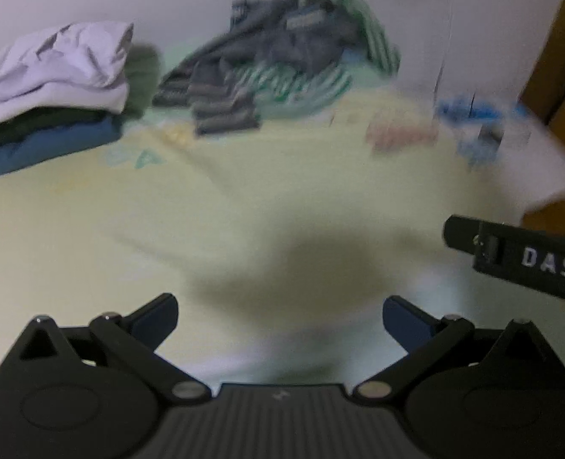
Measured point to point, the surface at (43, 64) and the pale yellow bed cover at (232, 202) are 33.2 cm apart.
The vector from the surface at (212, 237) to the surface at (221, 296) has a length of 6.2 cm.
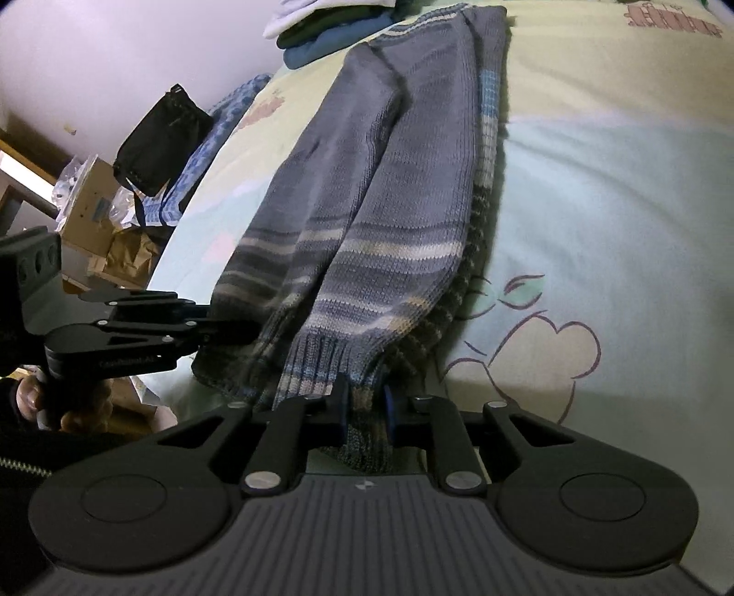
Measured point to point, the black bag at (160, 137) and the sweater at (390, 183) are 71.9 cm apart.
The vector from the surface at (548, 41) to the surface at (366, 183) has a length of 23.9 cm.
